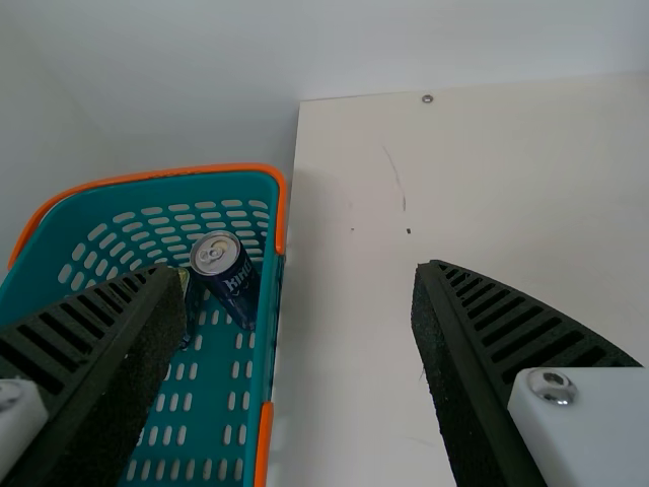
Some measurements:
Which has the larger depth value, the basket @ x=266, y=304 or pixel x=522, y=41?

pixel x=522, y=41

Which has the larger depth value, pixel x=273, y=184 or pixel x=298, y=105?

pixel x=298, y=105

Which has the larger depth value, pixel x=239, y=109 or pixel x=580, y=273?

pixel x=239, y=109

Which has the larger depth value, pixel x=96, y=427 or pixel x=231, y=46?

pixel x=231, y=46

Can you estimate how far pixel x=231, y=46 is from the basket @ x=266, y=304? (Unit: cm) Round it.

34

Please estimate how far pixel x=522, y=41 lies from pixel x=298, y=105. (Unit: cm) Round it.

29

